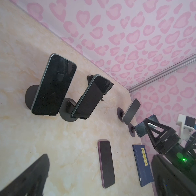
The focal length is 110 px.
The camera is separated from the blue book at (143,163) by 628 mm.
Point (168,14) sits 492 mm from the camera.
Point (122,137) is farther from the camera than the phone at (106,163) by 170 mm.
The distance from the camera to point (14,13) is 371 mm.
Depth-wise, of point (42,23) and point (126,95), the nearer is point (42,23).
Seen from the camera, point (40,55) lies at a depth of 388 mm.
